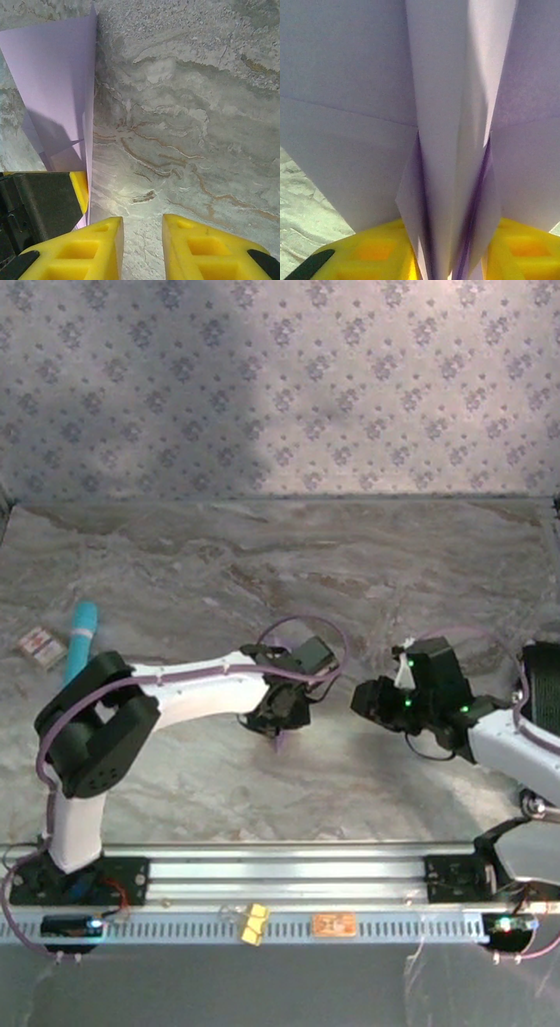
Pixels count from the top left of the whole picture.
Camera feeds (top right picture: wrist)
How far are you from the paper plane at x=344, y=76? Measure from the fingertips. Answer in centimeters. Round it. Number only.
7
